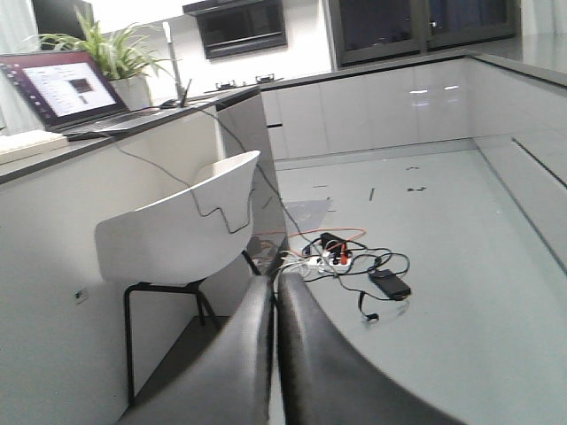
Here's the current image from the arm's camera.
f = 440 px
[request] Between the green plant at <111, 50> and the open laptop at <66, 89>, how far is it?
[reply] 0.9 ft
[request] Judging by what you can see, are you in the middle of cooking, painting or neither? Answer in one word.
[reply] Neither
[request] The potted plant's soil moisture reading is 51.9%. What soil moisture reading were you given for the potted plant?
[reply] The potted plant's soil moisture reading is 51.9%.
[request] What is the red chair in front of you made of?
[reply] The chair in front of you isn't red; it has a white seat and black legs.
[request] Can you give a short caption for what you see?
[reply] White chair beside a desk, with cables on the floor
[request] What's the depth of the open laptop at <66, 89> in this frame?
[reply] 4.1 ft
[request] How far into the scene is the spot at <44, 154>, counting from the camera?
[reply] 3.1 ft
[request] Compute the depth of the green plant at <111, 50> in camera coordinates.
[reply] 4.8 ft
